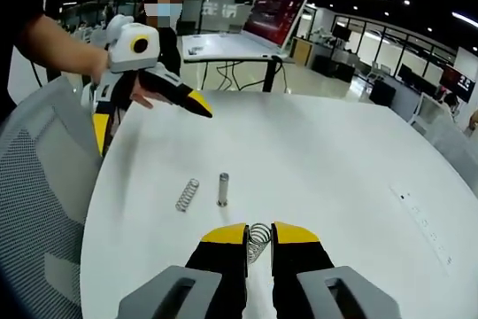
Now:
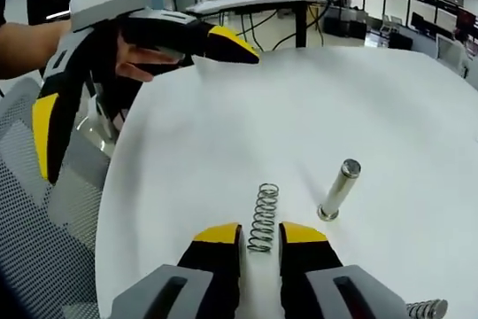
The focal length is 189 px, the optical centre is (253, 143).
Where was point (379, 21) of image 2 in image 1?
[368, 67]
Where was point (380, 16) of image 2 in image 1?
[370, 62]
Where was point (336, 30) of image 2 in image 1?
[325, 69]
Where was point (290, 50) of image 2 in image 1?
[252, 93]
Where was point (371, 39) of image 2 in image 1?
[358, 83]
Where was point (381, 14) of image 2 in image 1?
[371, 61]
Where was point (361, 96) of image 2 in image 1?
[284, 141]
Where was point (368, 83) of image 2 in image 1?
[297, 132]
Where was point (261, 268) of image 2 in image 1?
[180, 219]
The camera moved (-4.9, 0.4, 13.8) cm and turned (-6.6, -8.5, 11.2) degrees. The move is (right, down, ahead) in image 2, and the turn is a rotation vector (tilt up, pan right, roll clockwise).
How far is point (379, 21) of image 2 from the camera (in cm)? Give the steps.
Match in image 1: (368, 67)
Lens distortion: too large to triangulate
Depth ≈ 360.7 cm
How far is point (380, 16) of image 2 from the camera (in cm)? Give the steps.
Match in image 1: (370, 62)
Lens distortion: too large to triangulate
Depth ≈ 360.6 cm
